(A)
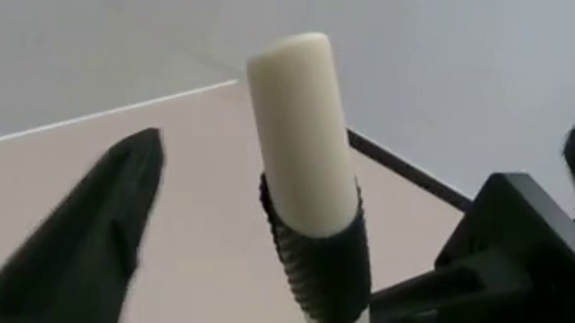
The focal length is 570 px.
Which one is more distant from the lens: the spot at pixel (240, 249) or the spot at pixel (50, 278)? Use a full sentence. Comparing the spot at pixel (50, 278) and the spot at pixel (240, 249), the more distant object is the spot at pixel (240, 249).
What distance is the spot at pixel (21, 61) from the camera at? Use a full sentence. The spot at pixel (21, 61) lies at roughly 65.9 centimeters from the camera.
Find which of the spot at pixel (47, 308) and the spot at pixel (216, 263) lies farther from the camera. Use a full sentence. Of the pair the spot at pixel (47, 308) and the spot at pixel (216, 263), the one farther out is the spot at pixel (216, 263).
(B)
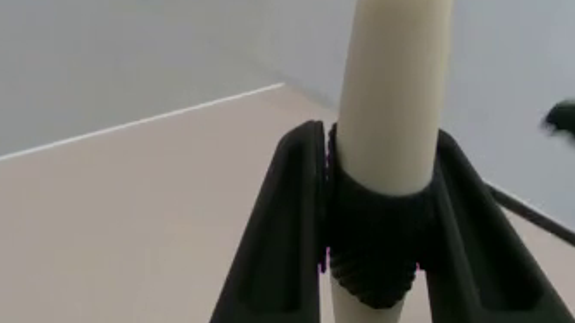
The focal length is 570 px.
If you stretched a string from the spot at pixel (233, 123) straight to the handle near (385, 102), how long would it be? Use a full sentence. The 3D distance between the spot at pixel (233, 123) and the handle near (385, 102) comes to 79.2 centimeters.
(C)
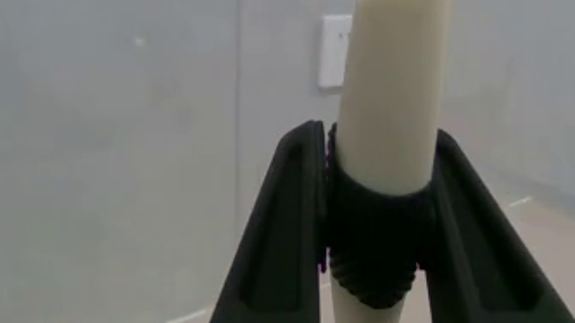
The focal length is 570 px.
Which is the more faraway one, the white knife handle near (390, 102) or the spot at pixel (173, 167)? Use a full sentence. Of the white knife handle near (390, 102) and the spot at pixel (173, 167), the more distant from the viewpoint is the spot at pixel (173, 167).
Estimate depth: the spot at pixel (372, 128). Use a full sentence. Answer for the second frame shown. The depth at the spot at pixel (372, 128) is 9.6 centimeters.
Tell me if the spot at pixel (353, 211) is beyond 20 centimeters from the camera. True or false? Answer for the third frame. False
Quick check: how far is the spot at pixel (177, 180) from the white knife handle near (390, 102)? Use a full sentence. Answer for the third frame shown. As the crow flies, the spot at pixel (177, 180) to the white knife handle near (390, 102) is 57.3 centimeters.
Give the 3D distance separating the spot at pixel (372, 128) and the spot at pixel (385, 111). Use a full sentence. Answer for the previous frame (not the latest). The vector from the spot at pixel (372, 128) to the spot at pixel (385, 111) has a length of 0.4 centimeters.
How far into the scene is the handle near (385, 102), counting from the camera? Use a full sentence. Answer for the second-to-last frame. The handle near (385, 102) sits 9.5 centimeters from the camera.
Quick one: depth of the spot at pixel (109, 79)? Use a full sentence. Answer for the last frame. The depth at the spot at pixel (109, 79) is 57.0 centimeters.
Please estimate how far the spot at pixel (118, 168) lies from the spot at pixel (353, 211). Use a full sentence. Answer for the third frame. The real-world distance between the spot at pixel (118, 168) and the spot at pixel (353, 211) is approximately 53.9 centimeters.
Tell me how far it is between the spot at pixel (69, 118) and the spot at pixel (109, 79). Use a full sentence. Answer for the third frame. A straight line from the spot at pixel (69, 118) to the spot at pixel (109, 79) would be 5.3 centimeters long.
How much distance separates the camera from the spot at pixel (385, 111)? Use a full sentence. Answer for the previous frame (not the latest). From the lens, the spot at pixel (385, 111) is about 9.5 centimeters away.
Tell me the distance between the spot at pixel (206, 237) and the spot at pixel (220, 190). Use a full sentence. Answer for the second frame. As the crow flies, the spot at pixel (206, 237) to the spot at pixel (220, 190) is 10.3 centimeters.
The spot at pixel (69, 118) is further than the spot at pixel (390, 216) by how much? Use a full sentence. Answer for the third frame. The extra depth of the spot at pixel (69, 118) over the spot at pixel (390, 216) is 46.4 centimeters.
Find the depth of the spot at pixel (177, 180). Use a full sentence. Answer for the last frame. Along the camera's viewing axis, the spot at pixel (177, 180) is 64.9 centimeters out.
